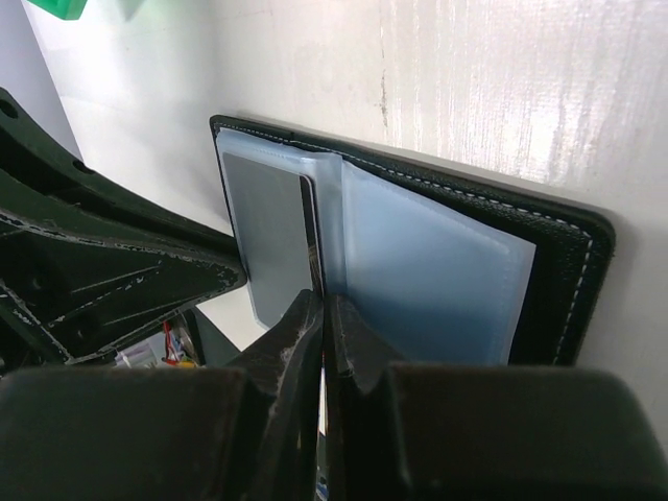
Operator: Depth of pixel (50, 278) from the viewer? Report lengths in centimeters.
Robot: approximately 16.1 cm
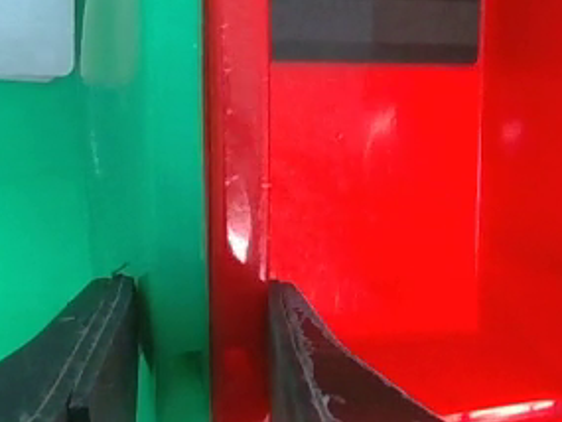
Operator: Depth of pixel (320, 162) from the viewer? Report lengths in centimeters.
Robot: approximately 22.6 cm
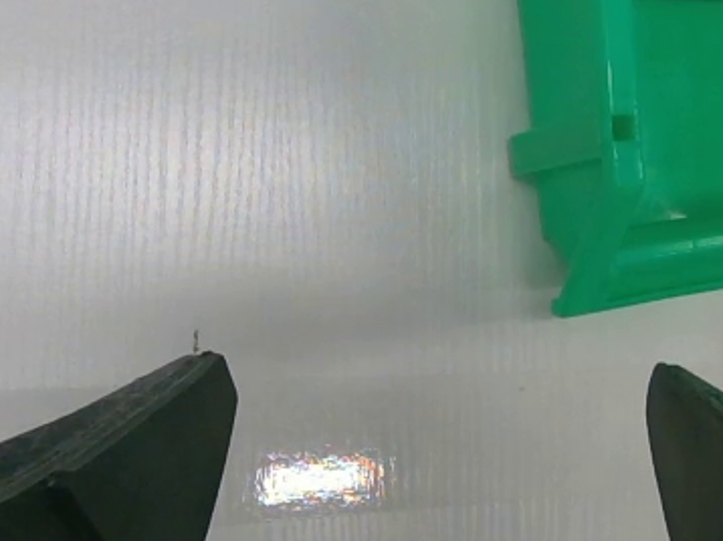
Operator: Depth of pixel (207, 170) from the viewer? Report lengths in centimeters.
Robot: approximately 26.6 cm
